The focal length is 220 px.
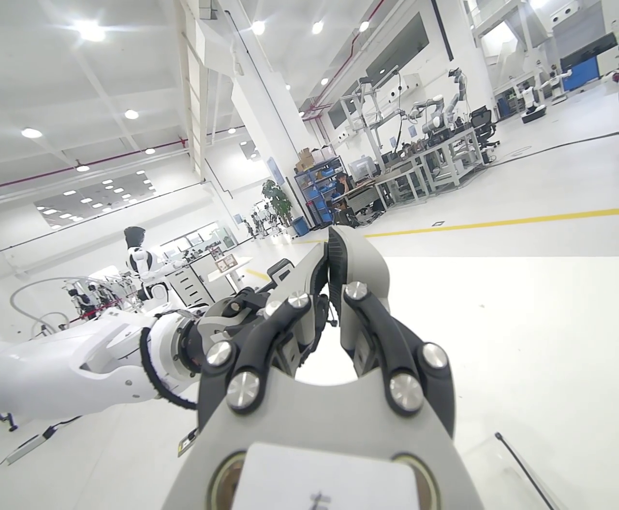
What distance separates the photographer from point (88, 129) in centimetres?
499.2

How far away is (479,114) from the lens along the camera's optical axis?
4193mm

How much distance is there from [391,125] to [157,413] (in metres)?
5.523

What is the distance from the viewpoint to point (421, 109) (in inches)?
139.38

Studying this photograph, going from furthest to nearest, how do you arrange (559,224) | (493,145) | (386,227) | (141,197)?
(141,197) > (493,145) > (386,227) > (559,224)

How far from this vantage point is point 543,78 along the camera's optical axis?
16.082 feet

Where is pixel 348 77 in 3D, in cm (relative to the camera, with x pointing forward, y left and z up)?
(640.2, -62.0, 478.9)

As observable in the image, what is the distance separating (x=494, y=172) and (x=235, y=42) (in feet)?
17.272

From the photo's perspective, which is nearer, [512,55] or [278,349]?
[278,349]

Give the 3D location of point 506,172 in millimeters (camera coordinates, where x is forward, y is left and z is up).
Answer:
(3105, -2571, 952)

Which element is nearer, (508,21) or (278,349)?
(278,349)

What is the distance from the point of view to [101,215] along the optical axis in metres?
5.920

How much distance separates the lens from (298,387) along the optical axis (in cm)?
6.0

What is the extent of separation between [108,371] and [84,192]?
8.567 m

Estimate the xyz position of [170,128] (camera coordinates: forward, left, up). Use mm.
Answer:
(6288, 4598, 3226)

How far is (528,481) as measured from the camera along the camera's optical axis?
199mm

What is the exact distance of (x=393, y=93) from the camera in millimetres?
5286

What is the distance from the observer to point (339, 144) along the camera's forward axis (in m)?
6.140

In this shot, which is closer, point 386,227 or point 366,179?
point 386,227

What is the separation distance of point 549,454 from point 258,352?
327mm

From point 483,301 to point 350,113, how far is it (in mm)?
4932

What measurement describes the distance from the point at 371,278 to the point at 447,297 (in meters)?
0.453

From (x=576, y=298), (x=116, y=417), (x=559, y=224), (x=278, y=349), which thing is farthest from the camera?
(x=116, y=417)
